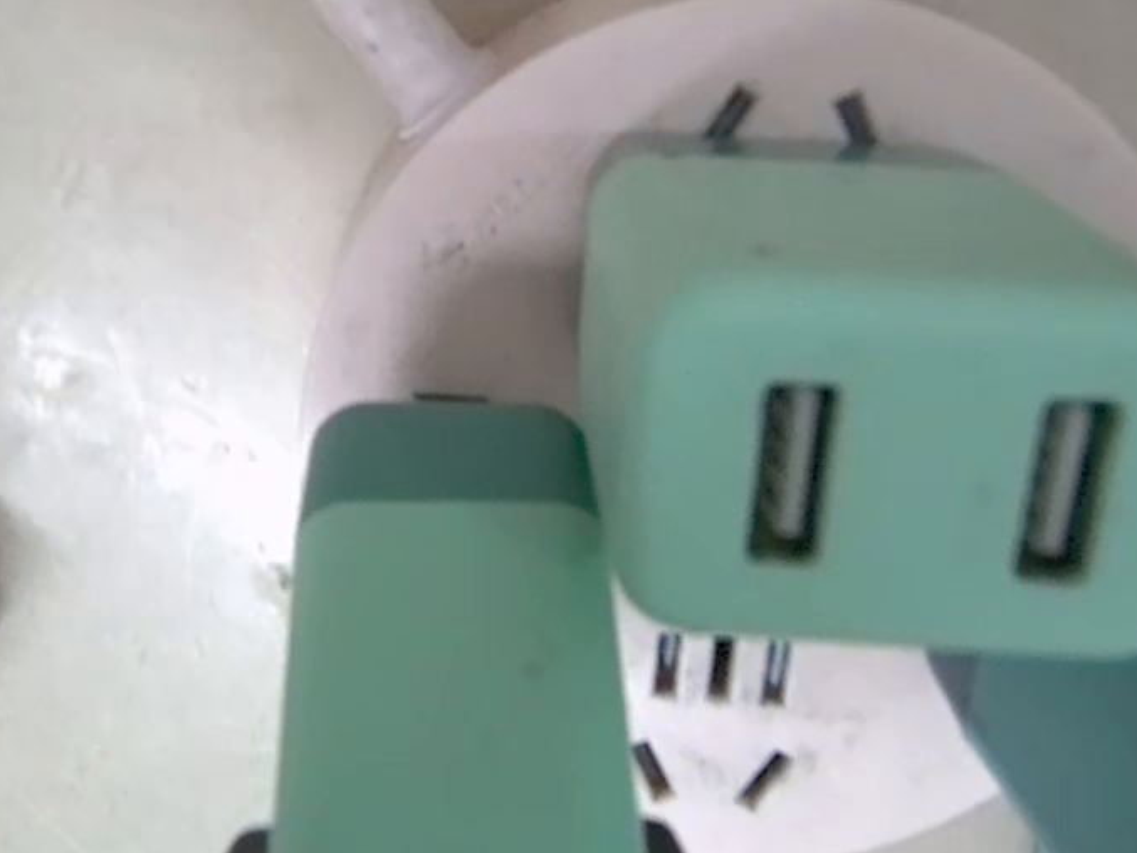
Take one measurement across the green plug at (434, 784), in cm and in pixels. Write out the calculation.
Actual size ≈ 2.4 cm
Edge pixels: (277, 784), (632, 784)
Size in pixels = 632 − 277 = 355 px
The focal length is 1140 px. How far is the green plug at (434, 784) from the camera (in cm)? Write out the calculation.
Depth = focal length × actual size / size in pixels = 1140 × 2.4 / 355 = 7.7 cm
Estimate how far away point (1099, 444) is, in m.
0.075
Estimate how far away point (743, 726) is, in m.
0.132
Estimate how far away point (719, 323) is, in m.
0.073
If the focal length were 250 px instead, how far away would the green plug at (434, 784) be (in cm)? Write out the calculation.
Depth = focal length × actual size / size in pixels = 250 × 2.4 / 355 = 1.7 cm
